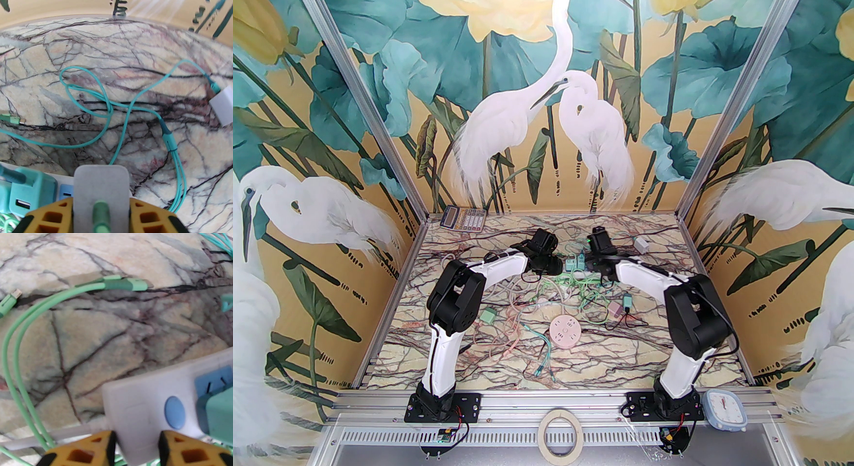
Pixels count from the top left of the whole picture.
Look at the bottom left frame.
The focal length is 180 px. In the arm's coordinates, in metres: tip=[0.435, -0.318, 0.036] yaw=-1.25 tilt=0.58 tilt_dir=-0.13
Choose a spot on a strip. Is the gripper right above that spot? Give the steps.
Strip: at (140, 390)
Spot straight below the gripper: (129, 431)
Gap right in the image ~ 0.007 m
Gap up in the image ~ 0.023 m
Image right, in the arm's axes = (cos(yaw), sin(yaw)) = (cos(-1.25), sin(-1.25)) = (0.315, -0.949)
Image up, in the arm's axes = (-sin(yaw), cos(yaw)) = (0.949, 0.315)
Move = gap right * image right + gap up * image up = 0.007 * (0.315, -0.949) + 0.023 * (0.949, 0.315) = (0.024, 0.001) m
Target = tip + move = (0.435, -0.318) + (0.024, 0.001) = (0.459, -0.317) m
Length of the move = sqrt(0.024**2 + 0.001**2) = 0.024 m
Lined up (within 0.02 m)? 0.024 >= 0.02, so no
